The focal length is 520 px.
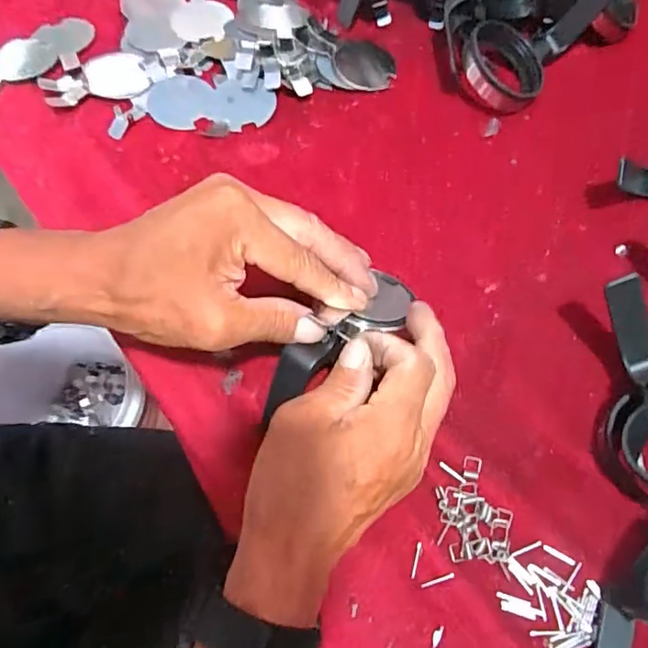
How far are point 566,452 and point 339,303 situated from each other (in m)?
0.174

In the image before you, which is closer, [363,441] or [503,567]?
[363,441]

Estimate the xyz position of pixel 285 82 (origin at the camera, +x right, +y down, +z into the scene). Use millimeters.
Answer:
(-29, -203, 475)

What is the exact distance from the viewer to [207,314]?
0.881ft

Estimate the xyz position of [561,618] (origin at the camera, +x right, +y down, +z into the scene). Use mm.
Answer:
(136, 169, 266)

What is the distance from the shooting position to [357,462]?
0.246 m

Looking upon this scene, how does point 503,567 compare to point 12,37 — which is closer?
point 503,567

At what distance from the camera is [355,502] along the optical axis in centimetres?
24.8

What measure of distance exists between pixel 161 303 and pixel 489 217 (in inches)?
10.38

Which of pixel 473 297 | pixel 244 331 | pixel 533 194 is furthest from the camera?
pixel 533 194

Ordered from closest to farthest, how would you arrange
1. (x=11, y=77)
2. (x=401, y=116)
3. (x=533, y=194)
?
(x=533, y=194), (x=401, y=116), (x=11, y=77)

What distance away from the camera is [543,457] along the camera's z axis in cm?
30.9

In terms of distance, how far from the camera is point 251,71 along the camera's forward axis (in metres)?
0.478

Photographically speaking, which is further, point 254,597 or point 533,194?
point 533,194

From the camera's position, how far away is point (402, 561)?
291 millimetres

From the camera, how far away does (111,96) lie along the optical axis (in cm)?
49.4

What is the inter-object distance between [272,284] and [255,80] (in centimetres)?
25.7

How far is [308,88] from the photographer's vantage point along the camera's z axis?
0.474 meters

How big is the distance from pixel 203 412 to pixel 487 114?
0.343 meters

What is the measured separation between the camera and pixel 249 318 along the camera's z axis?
0.919ft

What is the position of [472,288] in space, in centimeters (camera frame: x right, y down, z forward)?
(11.1, -2.5, 37.7)

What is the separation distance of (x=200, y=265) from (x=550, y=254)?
26.3 cm

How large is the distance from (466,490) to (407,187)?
24.6 centimetres
